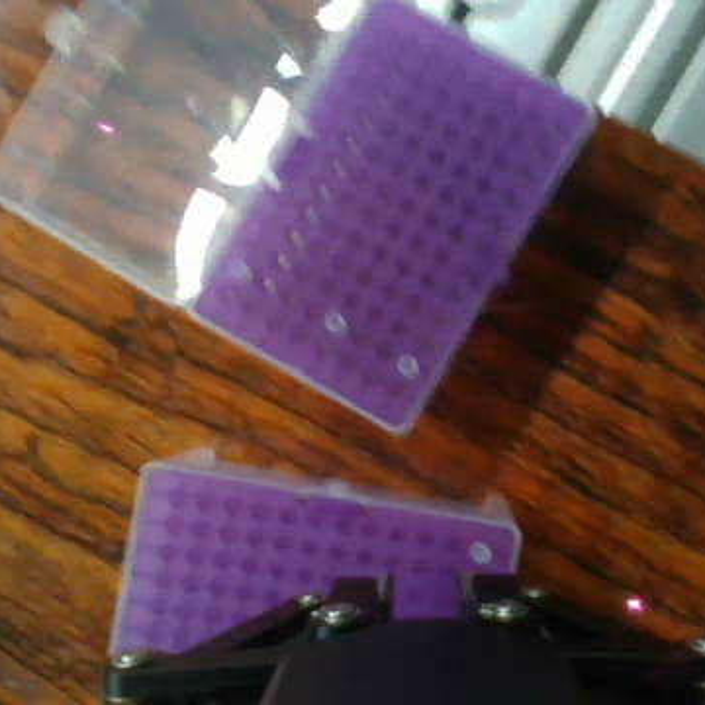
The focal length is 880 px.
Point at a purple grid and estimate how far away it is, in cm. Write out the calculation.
Location: (363, 265)
Edges: (298, 373), (486, 54)
Apparent span = √((486 − 298)² + (373 − 54)²) = 370 px
True span ≈ 11.7 cm
Depth = focal length × true span ÷ apparent span = 880 × 11.7 ÷ 370 = 27.8 cm
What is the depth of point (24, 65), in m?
0.326
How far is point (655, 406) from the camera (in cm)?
32.5
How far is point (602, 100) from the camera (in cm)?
32.6
